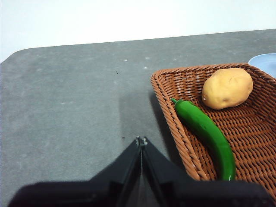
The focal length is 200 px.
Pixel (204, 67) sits 36.5 centimetres from the camera.
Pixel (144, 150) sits 10.9 centimetres from the camera.
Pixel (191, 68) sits 36.1 centimetres from the camera.
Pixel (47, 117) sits 35.3 centimetres from the camera.
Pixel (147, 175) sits 10.3 centimetres from the camera.
